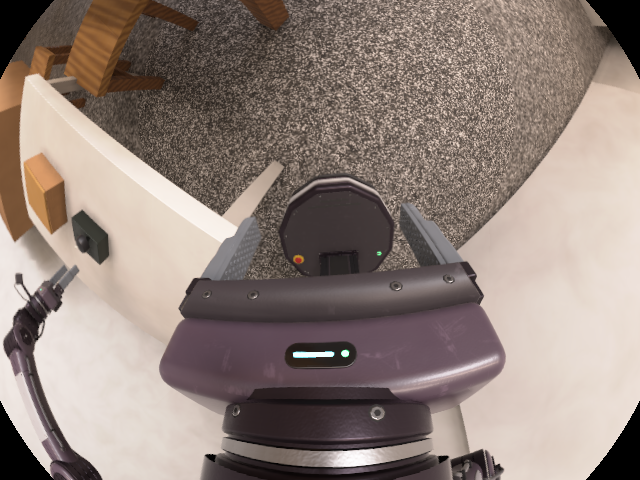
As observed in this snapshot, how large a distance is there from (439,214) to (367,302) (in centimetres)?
127.1

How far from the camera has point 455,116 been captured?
32.01 inches

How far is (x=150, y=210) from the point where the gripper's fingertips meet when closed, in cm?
41.4

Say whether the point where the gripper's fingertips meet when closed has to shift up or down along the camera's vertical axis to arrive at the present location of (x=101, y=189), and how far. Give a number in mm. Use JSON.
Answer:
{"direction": "up", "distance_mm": 108}

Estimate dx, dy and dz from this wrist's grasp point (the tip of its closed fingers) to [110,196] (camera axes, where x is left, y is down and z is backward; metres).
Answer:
(0.504, -0.089, -0.170)

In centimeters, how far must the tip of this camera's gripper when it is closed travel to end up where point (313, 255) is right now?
82.4

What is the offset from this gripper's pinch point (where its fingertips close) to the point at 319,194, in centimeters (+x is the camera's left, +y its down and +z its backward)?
(0.8, -16.1, -65.7)

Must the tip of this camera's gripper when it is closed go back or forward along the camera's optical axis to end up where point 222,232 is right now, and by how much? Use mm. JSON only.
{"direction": "forward", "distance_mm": 249}

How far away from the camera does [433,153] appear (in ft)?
3.071

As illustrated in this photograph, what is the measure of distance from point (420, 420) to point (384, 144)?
106.9 centimetres

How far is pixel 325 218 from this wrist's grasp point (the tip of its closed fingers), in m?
0.717

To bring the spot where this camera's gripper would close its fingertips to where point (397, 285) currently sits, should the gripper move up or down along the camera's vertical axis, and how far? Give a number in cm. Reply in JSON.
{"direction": "down", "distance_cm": 3.0}

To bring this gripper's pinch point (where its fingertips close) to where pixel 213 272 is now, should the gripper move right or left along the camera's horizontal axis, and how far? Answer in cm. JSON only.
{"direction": "left", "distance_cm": 6.4}

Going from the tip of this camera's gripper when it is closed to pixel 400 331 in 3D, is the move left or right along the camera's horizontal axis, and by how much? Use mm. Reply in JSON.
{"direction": "right", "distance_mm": 16}

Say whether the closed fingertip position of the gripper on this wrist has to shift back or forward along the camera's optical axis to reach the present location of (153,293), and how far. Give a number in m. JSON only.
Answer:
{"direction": "forward", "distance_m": 0.346}

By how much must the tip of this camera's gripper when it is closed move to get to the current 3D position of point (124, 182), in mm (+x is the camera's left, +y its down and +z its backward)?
(426, -109, -154)

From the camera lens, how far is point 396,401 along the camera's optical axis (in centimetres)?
3.7

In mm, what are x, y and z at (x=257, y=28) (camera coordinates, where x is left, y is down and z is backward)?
(286, -969, -618)

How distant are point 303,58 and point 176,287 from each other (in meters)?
1.012

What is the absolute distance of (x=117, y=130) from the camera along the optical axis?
2.702 ft
